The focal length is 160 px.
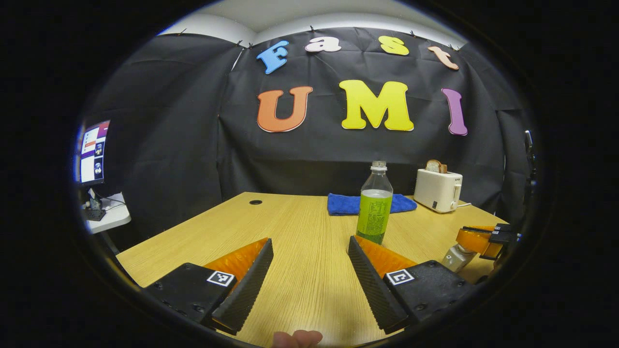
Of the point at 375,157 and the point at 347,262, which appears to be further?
the point at 375,157

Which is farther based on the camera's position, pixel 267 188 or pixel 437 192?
pixel 267 188

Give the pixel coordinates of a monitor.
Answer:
[93, 152]

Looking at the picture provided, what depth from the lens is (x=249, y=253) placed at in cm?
11.0

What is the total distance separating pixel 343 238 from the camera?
316 millimetres

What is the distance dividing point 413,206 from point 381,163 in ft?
1.15

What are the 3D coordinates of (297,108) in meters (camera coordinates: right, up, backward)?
(-0.053, 0.367, -0.651)

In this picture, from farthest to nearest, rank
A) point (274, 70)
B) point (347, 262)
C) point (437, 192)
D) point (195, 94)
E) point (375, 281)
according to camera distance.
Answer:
point (274, 70), point (195, 94), point (437, 192), point (347, 262), point (375, 281)

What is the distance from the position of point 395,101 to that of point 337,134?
336 mm

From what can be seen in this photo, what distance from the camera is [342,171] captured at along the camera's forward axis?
0.63 meters

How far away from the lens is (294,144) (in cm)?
65.9

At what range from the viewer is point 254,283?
81 millimetres

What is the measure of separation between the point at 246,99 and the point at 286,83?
23.8cm

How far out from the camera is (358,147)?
60.1 centimetres

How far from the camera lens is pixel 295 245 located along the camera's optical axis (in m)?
0.29

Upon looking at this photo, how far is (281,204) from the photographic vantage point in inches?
21.63

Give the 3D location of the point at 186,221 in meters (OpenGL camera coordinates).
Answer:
(-0.362, -0.146, -0.335)

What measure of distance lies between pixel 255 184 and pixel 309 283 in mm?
629
